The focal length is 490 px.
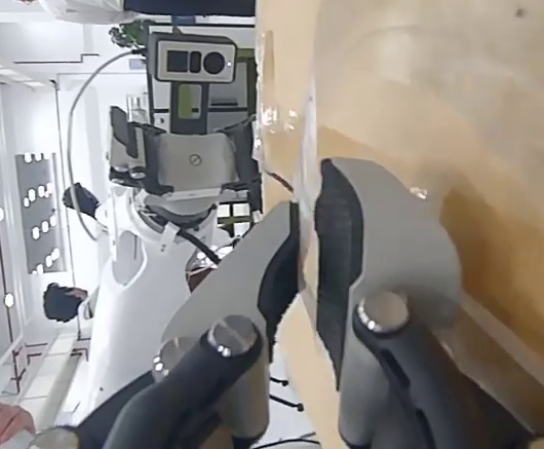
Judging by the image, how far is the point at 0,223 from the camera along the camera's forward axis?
6.494 metres

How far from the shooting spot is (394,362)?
0.255 feet

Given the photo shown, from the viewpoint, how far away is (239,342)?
8.3cm

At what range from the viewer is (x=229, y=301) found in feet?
0.317

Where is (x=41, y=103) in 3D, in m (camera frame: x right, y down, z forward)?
(-2.968, -1.548, 6.414)

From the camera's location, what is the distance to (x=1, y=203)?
6479 millimetres

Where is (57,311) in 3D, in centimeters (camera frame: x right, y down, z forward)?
(-117.4, 47.4, 278.3)

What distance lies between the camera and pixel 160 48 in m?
0.368

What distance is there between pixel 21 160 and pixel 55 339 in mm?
2347

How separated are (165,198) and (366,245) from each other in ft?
0.907

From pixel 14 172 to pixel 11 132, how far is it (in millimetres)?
511

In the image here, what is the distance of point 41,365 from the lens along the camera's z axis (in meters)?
6.446

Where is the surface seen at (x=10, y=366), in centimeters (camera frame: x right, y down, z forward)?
(-327.3, 176.4, 639.0)

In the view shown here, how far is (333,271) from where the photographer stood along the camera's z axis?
0.110 meters

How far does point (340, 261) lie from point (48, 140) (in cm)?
706.5

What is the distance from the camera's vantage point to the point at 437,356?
0.256 feet
